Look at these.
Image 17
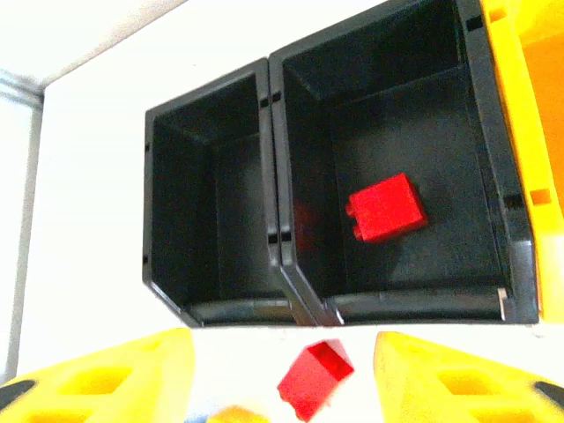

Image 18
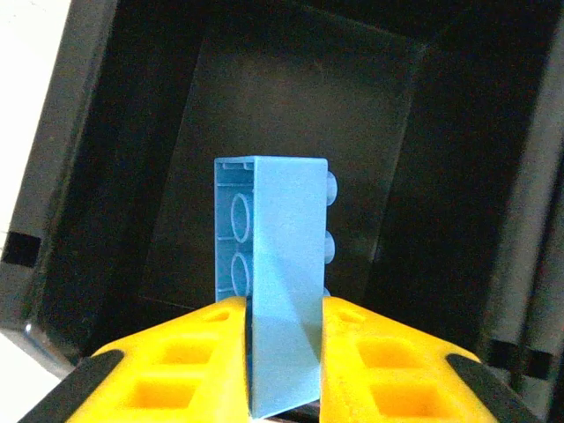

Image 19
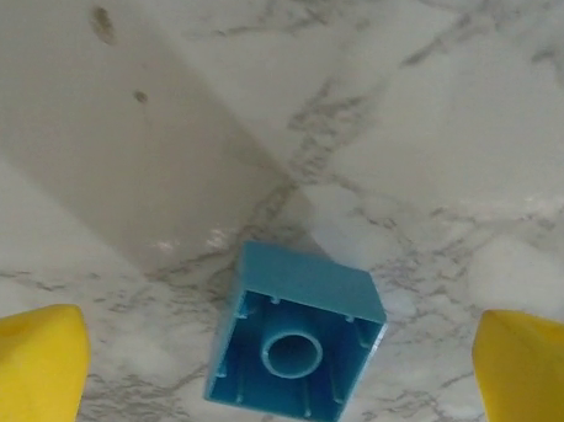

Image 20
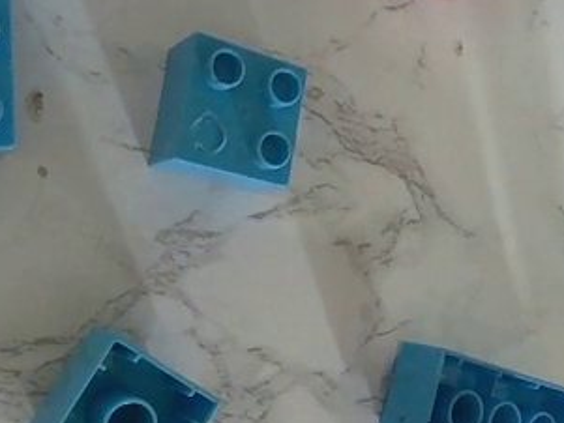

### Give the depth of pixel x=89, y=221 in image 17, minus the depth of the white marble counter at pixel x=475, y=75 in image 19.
33.8 cm

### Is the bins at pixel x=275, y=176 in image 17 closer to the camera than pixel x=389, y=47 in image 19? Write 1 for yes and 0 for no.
0

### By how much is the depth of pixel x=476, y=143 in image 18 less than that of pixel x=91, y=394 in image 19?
3.1 cm

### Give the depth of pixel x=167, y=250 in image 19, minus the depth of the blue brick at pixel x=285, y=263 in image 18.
3.3 cm

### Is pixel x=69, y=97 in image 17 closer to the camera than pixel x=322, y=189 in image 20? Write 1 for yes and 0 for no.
0

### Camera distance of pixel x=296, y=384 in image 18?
8.8 cm

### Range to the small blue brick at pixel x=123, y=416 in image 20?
16.9 cm

